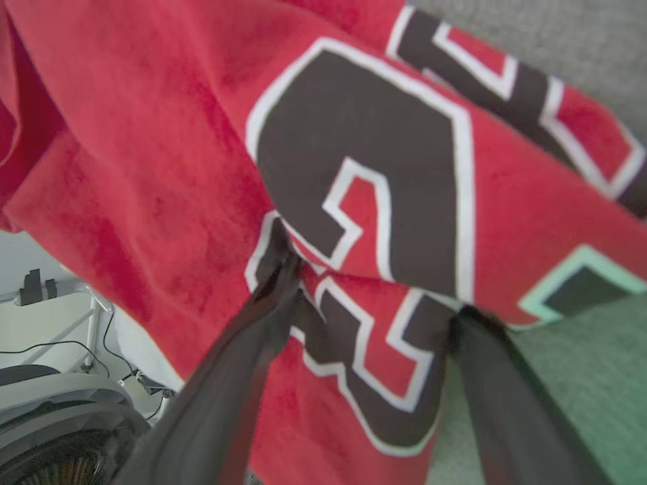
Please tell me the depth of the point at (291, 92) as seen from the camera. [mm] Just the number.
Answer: 66
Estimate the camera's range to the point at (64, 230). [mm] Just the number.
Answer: 131
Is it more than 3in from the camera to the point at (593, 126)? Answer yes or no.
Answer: no
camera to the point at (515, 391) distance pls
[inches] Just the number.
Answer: 2.3
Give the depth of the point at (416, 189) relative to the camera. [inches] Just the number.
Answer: 2.3
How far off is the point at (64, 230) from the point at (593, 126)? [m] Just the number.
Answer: 0.163
